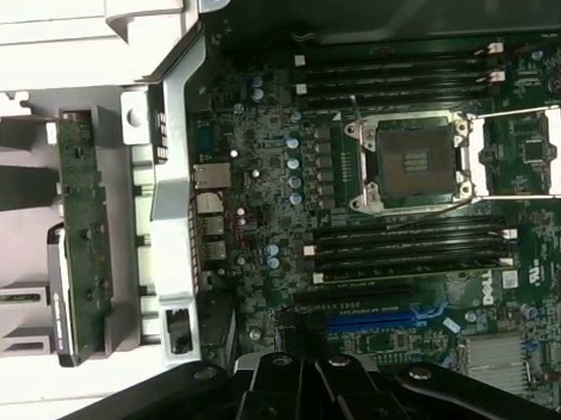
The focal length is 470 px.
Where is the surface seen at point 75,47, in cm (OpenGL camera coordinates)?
(-16.0, 12.8, -35.8)

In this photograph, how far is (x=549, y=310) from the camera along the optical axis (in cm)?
36.8

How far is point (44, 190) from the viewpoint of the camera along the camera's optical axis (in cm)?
35.1

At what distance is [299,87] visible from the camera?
12.91 inches

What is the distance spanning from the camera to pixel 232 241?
0.350 meters

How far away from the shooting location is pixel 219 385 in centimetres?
10.2

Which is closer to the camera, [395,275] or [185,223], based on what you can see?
[185,223]

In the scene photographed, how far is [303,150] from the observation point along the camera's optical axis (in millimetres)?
350

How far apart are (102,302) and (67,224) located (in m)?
0.074

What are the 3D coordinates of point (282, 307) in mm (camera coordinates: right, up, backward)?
(1, -73, -357)

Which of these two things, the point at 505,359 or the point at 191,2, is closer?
the point at 191,2

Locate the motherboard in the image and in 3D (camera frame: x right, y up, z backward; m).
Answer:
(406, 217), at (0.095, -0.006, -0.356)

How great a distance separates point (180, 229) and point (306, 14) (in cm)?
15.5

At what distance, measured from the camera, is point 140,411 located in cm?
9.1

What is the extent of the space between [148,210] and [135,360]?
121 millimetres

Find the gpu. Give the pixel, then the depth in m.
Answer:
(84, 240), 0.309 m

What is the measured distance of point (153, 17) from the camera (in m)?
0.198

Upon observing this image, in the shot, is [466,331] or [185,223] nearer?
[185,223]

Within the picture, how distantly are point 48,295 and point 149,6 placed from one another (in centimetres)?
24.3
